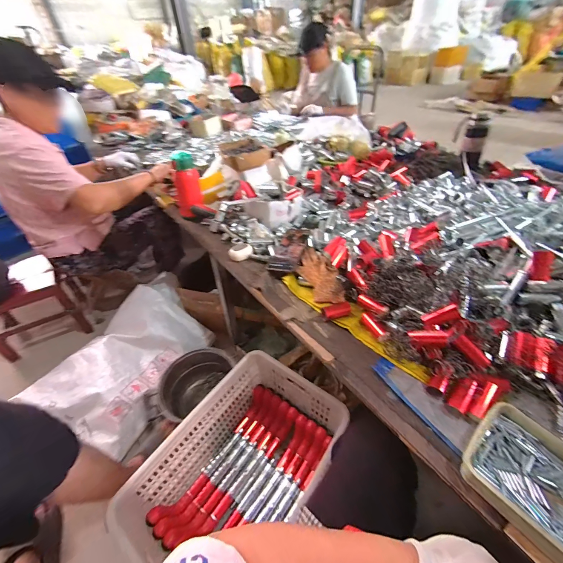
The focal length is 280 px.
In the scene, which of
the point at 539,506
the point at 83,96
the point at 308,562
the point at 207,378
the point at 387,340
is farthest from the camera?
the point at 83,96

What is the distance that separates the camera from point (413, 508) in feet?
2.11

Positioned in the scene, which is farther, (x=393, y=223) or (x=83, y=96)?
(x=83, y=96)

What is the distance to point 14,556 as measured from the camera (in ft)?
2.38

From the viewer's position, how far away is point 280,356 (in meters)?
1.15

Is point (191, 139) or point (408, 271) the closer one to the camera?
point (408, 271)

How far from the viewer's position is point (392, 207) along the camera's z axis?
0.87 m

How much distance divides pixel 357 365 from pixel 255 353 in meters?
0.43

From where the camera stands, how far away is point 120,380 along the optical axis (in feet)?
3.39

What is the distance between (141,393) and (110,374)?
0.486 ft

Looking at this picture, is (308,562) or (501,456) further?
(501,456)

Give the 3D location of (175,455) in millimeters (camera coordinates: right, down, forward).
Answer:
(-285, 468, 753)

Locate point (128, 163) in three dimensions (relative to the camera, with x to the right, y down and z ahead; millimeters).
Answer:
(-712, -550, 1308)

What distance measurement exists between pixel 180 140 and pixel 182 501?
166.9cm

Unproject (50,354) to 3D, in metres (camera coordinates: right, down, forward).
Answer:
(-1.186, 0.378, 1.446)

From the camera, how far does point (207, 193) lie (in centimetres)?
105.3

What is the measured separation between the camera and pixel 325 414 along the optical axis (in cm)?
84.2

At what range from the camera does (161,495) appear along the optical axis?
2.509 feet

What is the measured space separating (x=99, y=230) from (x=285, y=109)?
1.49 meters

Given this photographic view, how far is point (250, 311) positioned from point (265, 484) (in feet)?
1.87

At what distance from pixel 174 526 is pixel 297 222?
0.91m

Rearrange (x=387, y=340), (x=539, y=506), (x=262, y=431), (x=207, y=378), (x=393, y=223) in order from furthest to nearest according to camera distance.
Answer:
(x=207, y=378), (x=262, y=431), (x=393, y=223), (x=387, y=340), (x=539, y=506)

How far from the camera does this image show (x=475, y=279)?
0.55m
